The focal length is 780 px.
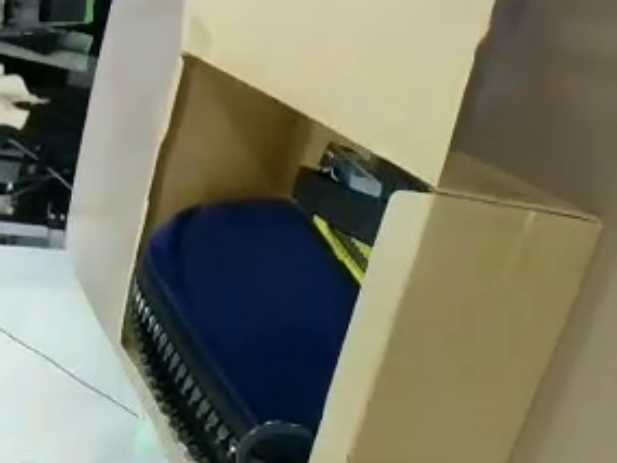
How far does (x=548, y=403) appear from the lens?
0.29 meters

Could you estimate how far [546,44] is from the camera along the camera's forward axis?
0.31 meters

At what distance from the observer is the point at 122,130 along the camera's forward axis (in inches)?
30.57

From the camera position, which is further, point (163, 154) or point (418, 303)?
point (163, 154)

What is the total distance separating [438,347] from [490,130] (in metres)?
0.12

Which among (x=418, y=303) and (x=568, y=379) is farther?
(x=568, y=379)

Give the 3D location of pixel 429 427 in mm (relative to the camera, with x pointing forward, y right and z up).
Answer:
(277, 44, -71)

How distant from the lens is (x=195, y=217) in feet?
1.42

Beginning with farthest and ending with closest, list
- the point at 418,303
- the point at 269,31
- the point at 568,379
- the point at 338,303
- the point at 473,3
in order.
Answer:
the point at 338,303 > the point at 269,31 > the point at 568,379 > the point at 418,303 > the point at 473,3

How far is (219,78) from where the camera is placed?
0.44m

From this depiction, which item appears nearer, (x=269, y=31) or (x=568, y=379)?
(x=568, y=379)

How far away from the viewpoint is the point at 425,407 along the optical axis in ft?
0.89

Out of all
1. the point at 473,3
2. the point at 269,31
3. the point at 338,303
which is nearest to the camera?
the point at 473,3

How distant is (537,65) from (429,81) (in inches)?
3.72

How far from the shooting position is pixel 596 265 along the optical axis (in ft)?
0.92

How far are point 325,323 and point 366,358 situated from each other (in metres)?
0.12

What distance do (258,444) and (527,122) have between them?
6.66 inches

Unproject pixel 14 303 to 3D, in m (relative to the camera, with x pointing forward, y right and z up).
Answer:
(1.864, -0.734, -0.172)

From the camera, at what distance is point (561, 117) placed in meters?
0.30

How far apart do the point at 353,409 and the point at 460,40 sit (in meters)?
0.12

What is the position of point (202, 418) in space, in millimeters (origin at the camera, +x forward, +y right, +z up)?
(320, -45, -77)

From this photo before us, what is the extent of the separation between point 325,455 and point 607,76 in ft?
0.58

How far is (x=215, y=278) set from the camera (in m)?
0.39
